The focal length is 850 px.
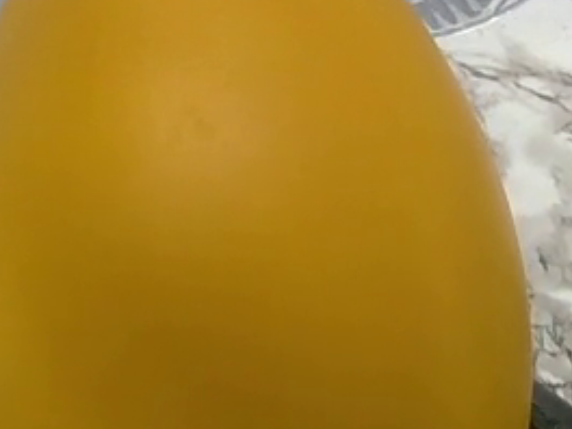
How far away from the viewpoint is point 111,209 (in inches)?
2.69

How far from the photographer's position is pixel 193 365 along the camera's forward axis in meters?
0.07

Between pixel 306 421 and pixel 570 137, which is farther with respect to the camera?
pixel 570 137

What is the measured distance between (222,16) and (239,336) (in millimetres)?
26

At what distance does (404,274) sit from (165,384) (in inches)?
0.88

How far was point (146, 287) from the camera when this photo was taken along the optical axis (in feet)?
0.22

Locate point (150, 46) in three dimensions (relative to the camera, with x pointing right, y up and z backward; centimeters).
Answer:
(-1.1, 1.3, -6.9)

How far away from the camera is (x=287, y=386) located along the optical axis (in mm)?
70

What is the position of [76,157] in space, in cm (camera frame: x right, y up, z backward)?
(-1.7, 0.5, -6.9)

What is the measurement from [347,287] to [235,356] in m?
0.01

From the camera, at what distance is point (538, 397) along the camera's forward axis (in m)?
0.12

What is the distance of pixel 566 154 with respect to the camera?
0.46 metres

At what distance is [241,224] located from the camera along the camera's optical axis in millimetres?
68

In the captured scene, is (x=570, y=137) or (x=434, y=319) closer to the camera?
(x=434, y=319)

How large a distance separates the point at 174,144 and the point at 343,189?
1.4 cm

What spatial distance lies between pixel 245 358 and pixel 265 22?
2.7 cm

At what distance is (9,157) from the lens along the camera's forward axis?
0.237 ft

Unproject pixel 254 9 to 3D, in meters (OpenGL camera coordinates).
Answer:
(-0.003, 0.017, -0.070)

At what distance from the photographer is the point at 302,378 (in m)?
0.07
